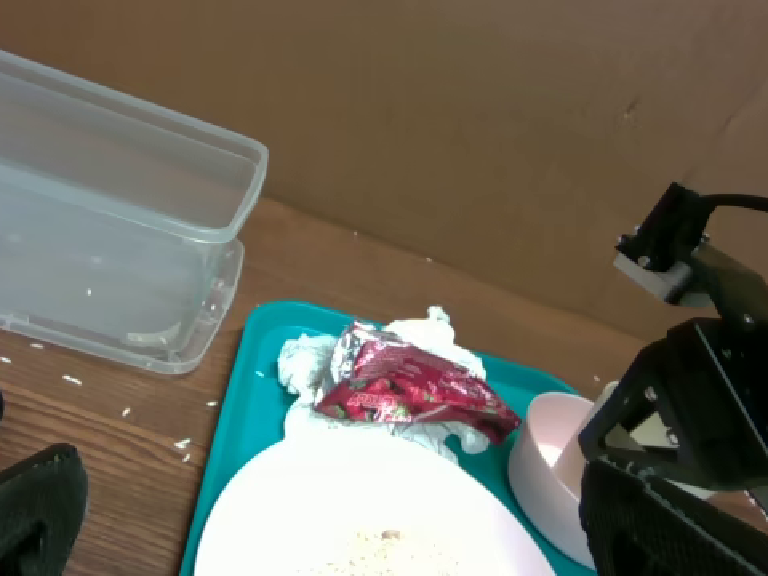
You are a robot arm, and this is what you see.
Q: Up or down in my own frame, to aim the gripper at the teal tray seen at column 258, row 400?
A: down
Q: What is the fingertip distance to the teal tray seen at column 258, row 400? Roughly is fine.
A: 24cm
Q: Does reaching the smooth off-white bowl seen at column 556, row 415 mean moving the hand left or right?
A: right
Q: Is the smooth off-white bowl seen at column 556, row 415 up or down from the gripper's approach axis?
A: down
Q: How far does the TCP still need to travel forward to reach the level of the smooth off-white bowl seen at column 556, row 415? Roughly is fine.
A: 21cm
